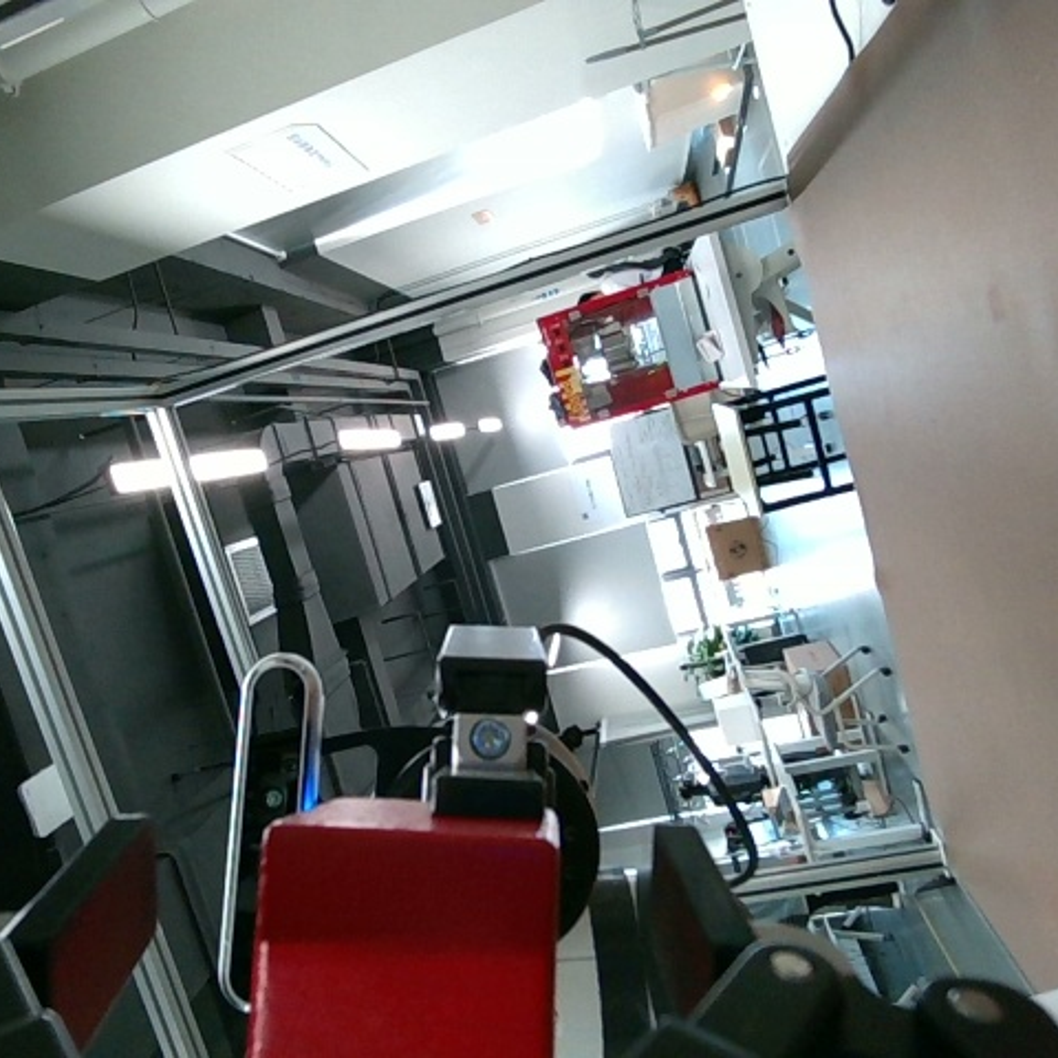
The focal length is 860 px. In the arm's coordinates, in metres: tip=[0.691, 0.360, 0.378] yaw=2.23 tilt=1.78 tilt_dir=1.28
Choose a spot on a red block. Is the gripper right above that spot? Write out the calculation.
Red block: pixel (406, 937)
Where the gripper would land: (412, 843)
Error right in the picture ≈ 0.016 m
Error up in the picture ≈ 0.011 m (measured parallel to the ground, though from here the point appears below the landing spot)
Picture right, in the arm's axes = (cos(yaw), sin(yaw)) = (cos(2.23), sin(2.23)) = (-0.612, 0.790)
Picture up, in the arm's axes = (-sin(yaw), cos(yaw)) = (-0.790, -0.612)
Move = error right · picture right + error up · picture up = 0.016 · (-0.612, 0.790) + 0.011 · (-0.790, -0.612) = (-0.018, 0.006) m
Goal = tip + move = (0.691, 0.360) + (-0.018, 0.006) = (0.673, 0.366) m
Length of the move = √((-0.018)² + 0.006²) = 0.019 m
Lined up (within 0.02 m)? 0.019 < 0.02, so yes
